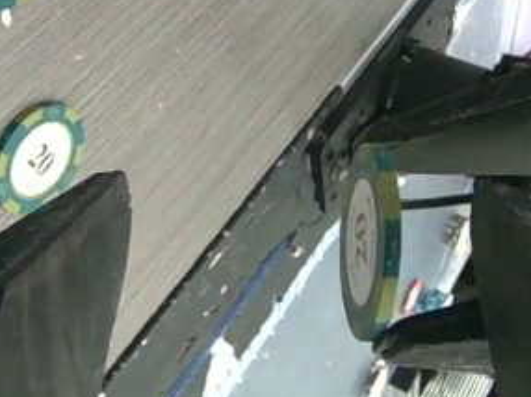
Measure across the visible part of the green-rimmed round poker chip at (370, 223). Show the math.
Actual size ≈ 3.8 cm
Opposite edges: (370, 145), (370, 338)
Size in the image = 338 - 145 = 193 px
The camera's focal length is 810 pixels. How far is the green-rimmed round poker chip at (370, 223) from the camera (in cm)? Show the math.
Distance from the camera = focal length * actual size / size in the image = 810 * 3.8 / 193 = 15.9 cm
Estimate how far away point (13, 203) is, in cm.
26.6
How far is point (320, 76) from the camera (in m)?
0.461
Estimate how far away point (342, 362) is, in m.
0.691
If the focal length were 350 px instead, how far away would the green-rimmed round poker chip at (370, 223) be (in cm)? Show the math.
Distance from the camera = focal length * actual size / size in the image = 350 * 3.8 / 193 = 6.9 cm
